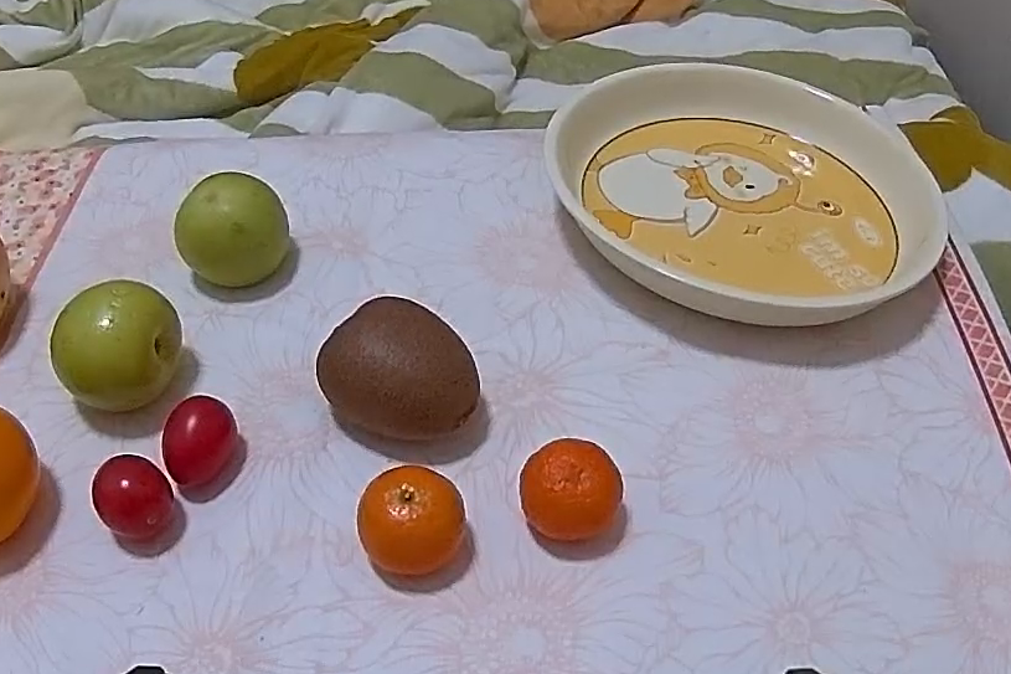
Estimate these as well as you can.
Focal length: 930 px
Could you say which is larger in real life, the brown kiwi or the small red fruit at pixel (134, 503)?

brown kiwi

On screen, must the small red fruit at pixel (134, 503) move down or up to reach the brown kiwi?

up

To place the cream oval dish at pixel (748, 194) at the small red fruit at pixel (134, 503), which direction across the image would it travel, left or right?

left

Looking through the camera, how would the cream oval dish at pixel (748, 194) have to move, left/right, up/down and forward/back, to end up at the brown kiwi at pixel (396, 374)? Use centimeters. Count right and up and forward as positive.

(-16.8, -10.3, -10.9)

